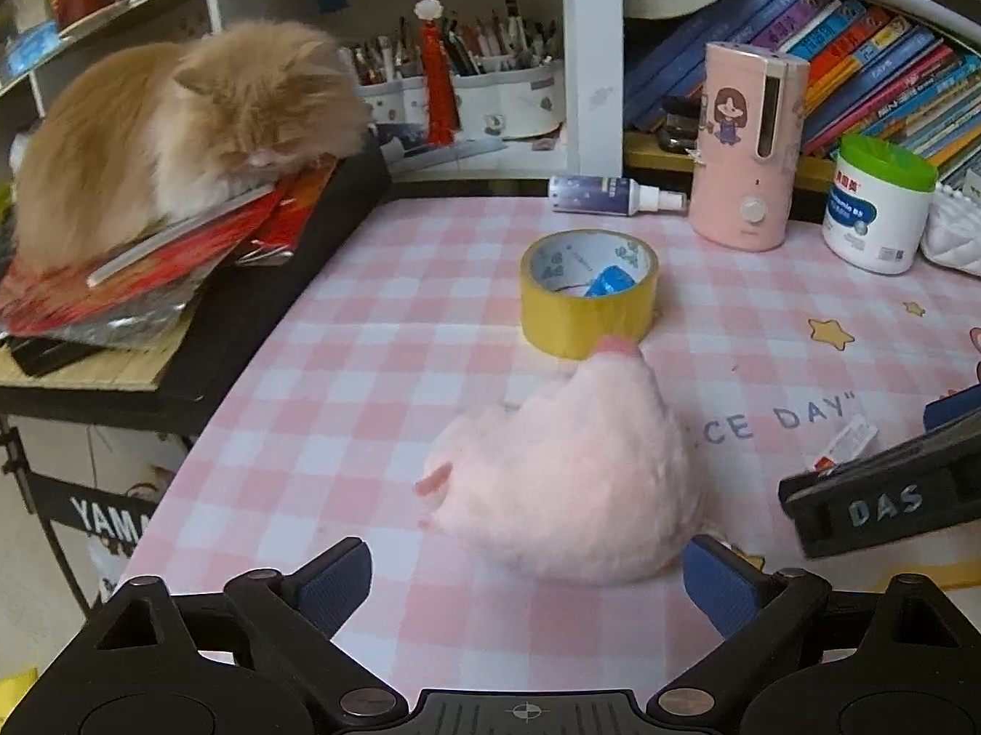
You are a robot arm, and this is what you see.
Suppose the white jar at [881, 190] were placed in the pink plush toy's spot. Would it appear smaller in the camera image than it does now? No
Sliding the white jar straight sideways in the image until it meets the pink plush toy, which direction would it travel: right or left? Left
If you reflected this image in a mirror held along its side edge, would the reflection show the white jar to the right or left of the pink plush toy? Left
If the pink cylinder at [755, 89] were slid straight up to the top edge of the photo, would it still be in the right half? Yes
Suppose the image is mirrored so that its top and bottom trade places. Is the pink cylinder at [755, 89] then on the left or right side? Right
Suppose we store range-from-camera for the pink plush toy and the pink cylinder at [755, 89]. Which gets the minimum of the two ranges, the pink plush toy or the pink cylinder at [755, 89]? The pink plush toy
